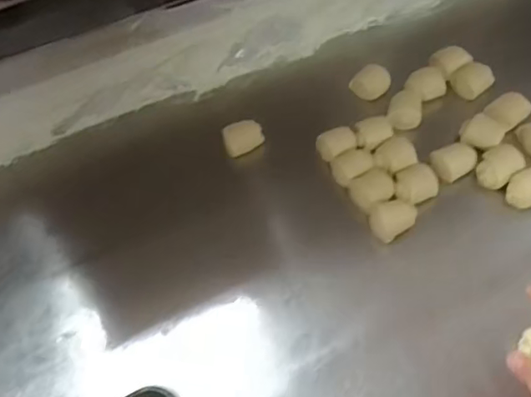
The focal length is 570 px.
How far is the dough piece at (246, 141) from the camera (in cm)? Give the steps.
Edges: (223, 143), (262, 131)
Actual size: about 4.8 cm
Apparent size = sqrt((262 - 223)^2 + (143 - 131)^2) = 41 px
Distance from the camera = focal length * actual size / apparent size = 570 * 4.8 / 41 = 66.7 cm
